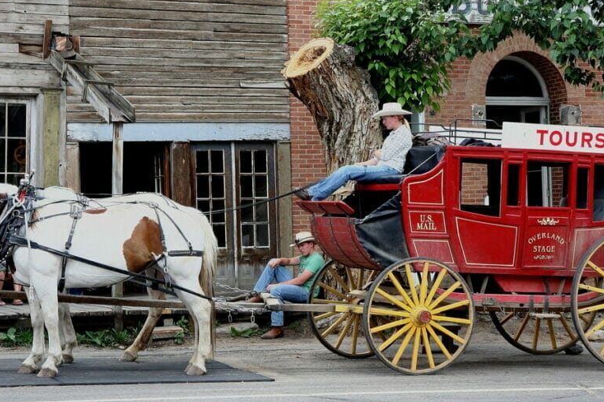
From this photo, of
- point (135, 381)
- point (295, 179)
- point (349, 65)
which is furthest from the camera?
point (295, 179)

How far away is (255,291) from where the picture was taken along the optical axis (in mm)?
11704

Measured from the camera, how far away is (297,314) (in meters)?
13.7

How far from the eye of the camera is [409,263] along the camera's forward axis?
993 centimetres

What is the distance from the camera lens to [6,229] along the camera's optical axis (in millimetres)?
9915

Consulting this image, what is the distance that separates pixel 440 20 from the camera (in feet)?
43.8

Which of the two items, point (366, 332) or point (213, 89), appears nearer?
point (366, 332)

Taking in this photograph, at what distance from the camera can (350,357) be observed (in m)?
11.4

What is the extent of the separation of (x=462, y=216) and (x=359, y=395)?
2362 millimetres

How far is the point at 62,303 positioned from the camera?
10.7 meters

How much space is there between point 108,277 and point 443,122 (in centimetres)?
745

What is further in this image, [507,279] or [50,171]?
[50,171]

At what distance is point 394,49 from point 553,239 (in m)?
3.85

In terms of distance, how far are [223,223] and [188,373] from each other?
5797 mm

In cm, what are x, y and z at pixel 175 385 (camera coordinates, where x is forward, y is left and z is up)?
(924, 110, -161)

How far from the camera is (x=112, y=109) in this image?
12.7 metres

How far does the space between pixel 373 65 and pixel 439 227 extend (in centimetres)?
394

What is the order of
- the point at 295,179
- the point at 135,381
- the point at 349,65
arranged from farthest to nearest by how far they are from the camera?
1. the point at 295,179
2. the point at 349,65
3. the point at 135,381

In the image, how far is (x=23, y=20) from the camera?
1448cm

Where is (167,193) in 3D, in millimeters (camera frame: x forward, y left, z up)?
(15173, 1923, 103)

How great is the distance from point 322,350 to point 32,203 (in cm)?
393

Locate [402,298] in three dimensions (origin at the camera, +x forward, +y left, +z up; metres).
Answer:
(10.08, -0.96, -0.93)
